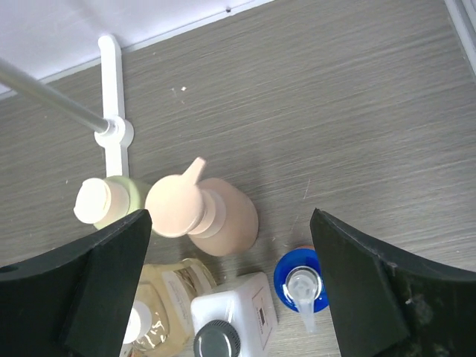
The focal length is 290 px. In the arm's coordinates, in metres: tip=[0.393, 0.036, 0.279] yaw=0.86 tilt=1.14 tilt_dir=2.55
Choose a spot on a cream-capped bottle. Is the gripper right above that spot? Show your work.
Cream-capped bottle: pixel (230, 213)
Spot straight below the gripper: (282, 241)
Error right in the picture: about -0.036 m
Error up in the picture: about 0.022 m
Picture right, in the arm's axes = (cos(yaw), sin(yaw)) = (cos(0.86), sin(0.86)) = (0.652, 0.758)
Picture up, in the arm's axes = (-sin(yaw), cos(yaw)) = (-0.758, 0.652)
Move = error right * picture right + error up * picture up = -0.036 * (0.652, 0.758) + 0.022 * (-0.758, 0.652) = (-0.040, -0.013) m
Target = tip + move = (0.393, 0.036) + (-0.040, -0.013) = (0.353, 0.023) m
Distance to move = sqrt((-0.040)^2 + (-0.013)^2) = 0.042 m
Lined up (within 0.02 m)? 0.042 >= 0.02, so no
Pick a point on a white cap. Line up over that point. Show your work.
White cap: pixel (139, 323)
Spot straight below the gripper: (282, 241)
Error right in the picture: about -0.103 m
Error up in the picture: about -0.074 m
Picture right, in the arm's axes = (cos(yaw), sin(yaw)) = (cos(0.86), sin(0.86)) = (0.652, 0.758)
Picture up, in the arm's axes = (-sin(yaw), cos(yaw)) = (-0.758, 0.652)
Move = error right * picture right + error up * picture up = -0.103 * (0.652, 0.758) + (-0.074) * (-0.758, 0.652) = (-0.011, -0.126) m
Target = tip + move = (0.393, 0.036) + (-0.011, -0.126) = (0.382, -0.090) m
Distance to move = sqrt((-0.011)^2 + (-0.126)^2) = 0.126 m
Lined up to begin with (within 0.02 m)? 0.126 >= 0.02, so no
